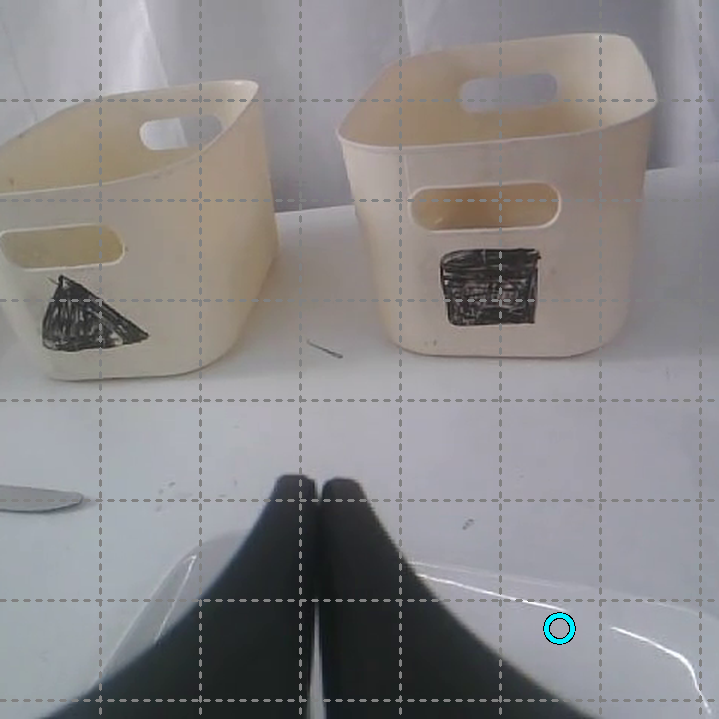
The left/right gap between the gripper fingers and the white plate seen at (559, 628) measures 0.11 meters to the right.
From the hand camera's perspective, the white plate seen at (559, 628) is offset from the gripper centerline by 0.16 meters down.
